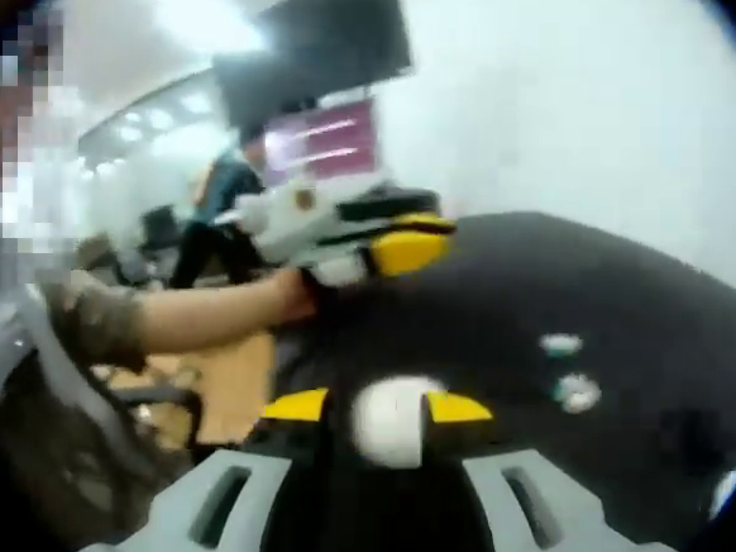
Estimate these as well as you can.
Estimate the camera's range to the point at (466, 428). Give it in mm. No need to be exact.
Its depth is about 73 mm.
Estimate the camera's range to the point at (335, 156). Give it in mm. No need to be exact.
Its depth is about 667 mm.
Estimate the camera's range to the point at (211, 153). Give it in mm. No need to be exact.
Its depth is about 2145 mm.
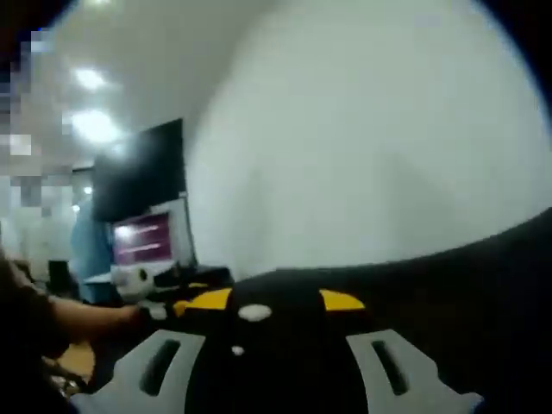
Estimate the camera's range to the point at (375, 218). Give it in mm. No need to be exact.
Its depth is about 476 mm.
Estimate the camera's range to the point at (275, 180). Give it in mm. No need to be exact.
Its depth is about 829 mm.
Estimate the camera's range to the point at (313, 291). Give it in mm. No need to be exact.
Its depth is about 392 mm.
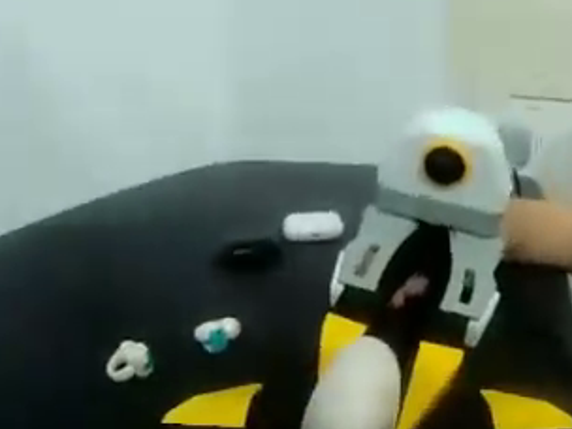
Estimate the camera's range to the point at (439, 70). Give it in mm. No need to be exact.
Its depth is about 657 mm.
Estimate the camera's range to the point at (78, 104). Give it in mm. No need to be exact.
Its depth is about 595 mm.
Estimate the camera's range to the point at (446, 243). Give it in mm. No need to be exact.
Its depth is about 221 mm.
